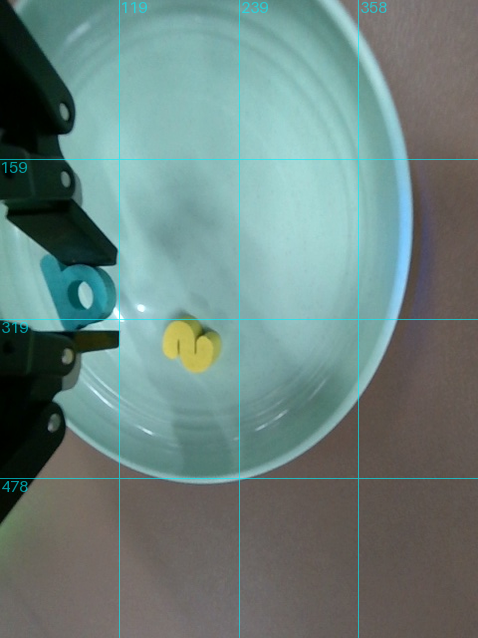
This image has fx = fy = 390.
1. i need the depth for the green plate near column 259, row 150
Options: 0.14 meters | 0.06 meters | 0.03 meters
0.14 meters
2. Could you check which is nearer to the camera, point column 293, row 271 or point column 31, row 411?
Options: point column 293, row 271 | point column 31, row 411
point column 31, row 411
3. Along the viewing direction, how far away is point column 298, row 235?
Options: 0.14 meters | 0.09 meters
0.14 meters
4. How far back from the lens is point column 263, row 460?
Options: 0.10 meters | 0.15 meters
0.15 meters
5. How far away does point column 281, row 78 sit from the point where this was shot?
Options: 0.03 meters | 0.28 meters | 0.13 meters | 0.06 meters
0.13 meters
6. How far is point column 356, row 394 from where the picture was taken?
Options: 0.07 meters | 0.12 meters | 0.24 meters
0.12 meters
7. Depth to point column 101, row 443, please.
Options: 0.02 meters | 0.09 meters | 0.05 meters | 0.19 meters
0.19 meters
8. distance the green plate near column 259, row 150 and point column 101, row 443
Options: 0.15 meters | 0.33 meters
0.15 meters
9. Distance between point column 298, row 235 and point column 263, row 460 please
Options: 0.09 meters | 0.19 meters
0.09 meters
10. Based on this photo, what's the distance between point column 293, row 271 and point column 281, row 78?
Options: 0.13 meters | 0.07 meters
0.07 meters
